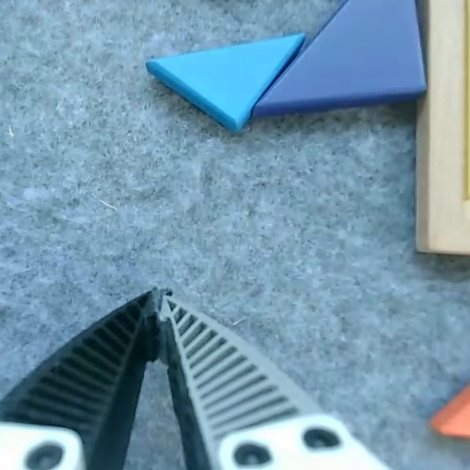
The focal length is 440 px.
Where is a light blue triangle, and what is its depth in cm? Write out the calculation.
Position in the image: (234, 74)
Opposite edges: (225, 47), (239, 129)
Span in the image = √((239 - 225)² + (129 - 47)²) = 83 px
True span ≈ 2.4 cm
Distance from the camera = focal length · true span / span in the image = 440 · 2.4 / 83 = 12.7 cm
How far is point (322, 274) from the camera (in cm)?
12.7
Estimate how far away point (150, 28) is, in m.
0.14
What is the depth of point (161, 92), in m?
0.14
